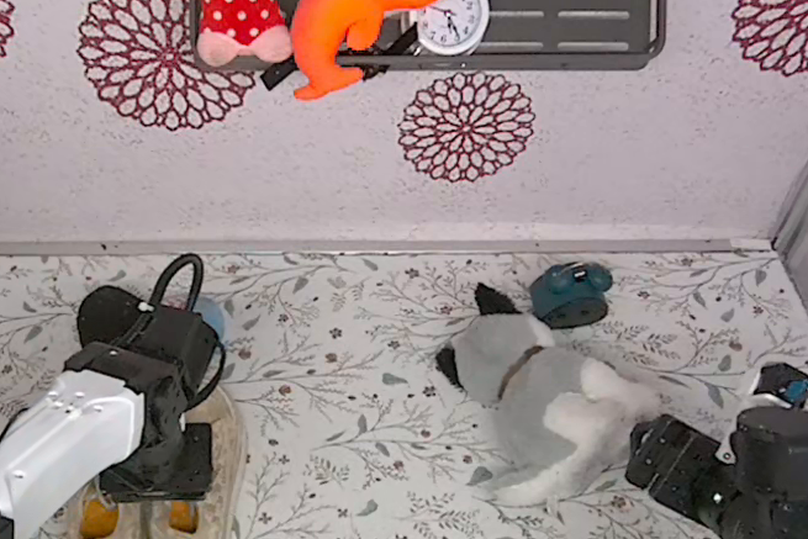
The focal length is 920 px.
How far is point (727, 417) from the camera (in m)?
1.07
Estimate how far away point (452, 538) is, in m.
0.97
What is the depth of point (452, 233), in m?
1.27
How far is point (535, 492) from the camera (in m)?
0.94
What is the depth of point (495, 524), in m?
0.98
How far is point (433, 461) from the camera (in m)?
1.03
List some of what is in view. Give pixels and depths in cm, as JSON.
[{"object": "teal toy car", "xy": [565, 294], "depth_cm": 110.4}]
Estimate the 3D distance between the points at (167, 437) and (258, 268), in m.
0.54
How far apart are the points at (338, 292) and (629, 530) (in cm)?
45.7
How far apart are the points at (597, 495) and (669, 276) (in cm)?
36.7
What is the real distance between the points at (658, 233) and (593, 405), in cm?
44.3
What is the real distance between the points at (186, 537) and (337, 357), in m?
0.34
